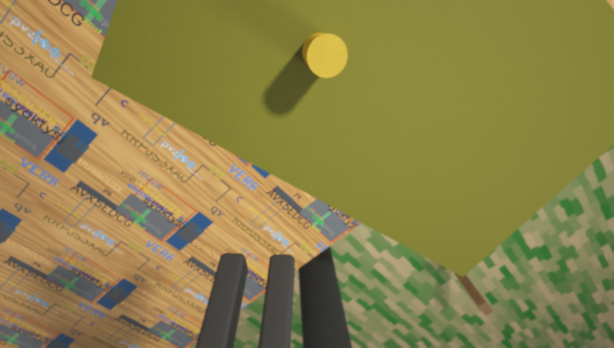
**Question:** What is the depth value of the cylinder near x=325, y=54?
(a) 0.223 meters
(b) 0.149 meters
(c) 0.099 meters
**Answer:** a

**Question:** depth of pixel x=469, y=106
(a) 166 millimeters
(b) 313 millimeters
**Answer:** b

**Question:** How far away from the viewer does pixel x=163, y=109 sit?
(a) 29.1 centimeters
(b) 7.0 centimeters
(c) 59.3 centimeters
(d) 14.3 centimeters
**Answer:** a

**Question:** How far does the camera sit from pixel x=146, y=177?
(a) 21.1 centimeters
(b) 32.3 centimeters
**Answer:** b

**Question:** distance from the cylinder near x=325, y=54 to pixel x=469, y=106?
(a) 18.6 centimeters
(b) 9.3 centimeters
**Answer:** a

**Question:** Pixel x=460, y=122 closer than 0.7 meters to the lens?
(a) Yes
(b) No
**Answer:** a

